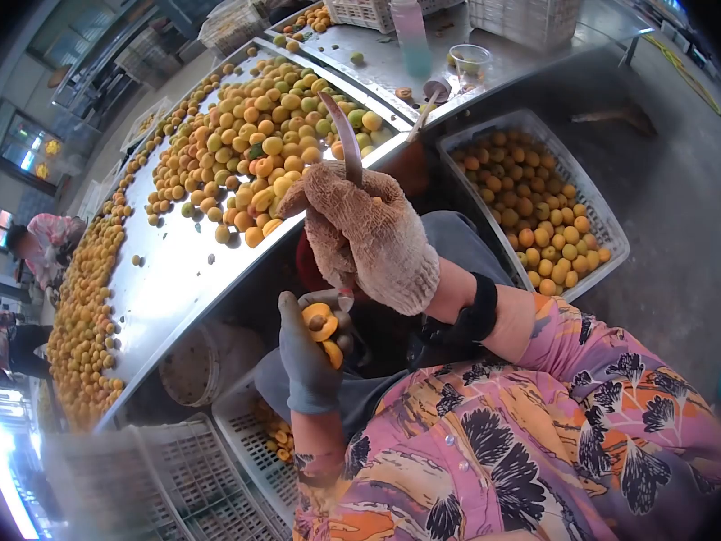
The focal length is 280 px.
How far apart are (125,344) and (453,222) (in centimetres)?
106.8

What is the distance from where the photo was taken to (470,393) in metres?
0.219

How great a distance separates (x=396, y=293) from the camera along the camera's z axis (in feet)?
0.647

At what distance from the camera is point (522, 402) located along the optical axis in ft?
0.572

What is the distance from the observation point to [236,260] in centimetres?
58.8

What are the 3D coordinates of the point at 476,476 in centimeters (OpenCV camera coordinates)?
(9.4, 16.3, 16.2)

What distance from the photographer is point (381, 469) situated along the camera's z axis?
214mm

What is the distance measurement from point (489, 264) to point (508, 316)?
259mm

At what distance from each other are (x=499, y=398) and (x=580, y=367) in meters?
0.081

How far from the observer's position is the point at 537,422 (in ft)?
0.486

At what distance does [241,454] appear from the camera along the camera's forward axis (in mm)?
601

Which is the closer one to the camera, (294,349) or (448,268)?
(448,268)

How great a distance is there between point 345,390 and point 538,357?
338 mm

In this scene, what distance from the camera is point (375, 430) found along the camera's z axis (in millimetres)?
264

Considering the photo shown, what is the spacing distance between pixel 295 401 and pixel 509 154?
2.594ft

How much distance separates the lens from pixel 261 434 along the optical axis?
0.731 m

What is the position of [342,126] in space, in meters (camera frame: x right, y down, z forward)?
(-0.010, -0.087, 0.152)

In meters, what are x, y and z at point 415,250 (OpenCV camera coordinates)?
(0.037, -0.013, 0.184)

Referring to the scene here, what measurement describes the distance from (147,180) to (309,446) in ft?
3.931

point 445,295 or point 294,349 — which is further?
point 294,349
